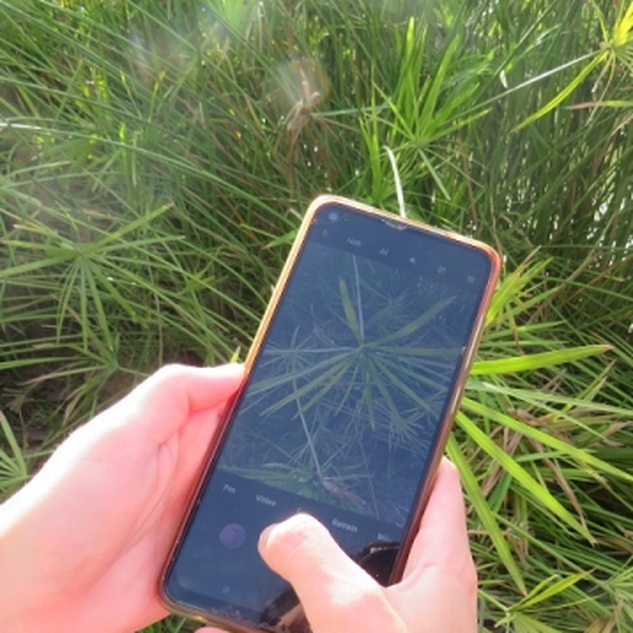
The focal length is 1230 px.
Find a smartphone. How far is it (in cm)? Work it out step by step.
Position in the image: (335, 412)
Edge pixels: (228, 628), (427, 228)
Apparent span = sqrt((427 - 228)**2 + (628 - 228)**2) = 447 px
Actual span ~ 16.0 cm
Distance = focal length * actual span / apparent span = 1230 * 16.0 / 447 = 44.0 cm
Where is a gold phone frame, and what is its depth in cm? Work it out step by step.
Position in the image: (250, 361)
Edge pixels: (221, 626), (430, 227)
Apparent span = sqrt((430 - 221)**2 + (626 - 227)**2) = 450 px
Actual span ~ 15.3 cm
Distance = focal length * actual span / apparent span = 1230 * 15.3 / 450 = 41.8 cm
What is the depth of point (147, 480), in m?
0.421
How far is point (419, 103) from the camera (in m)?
0.543
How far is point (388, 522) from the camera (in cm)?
43.2
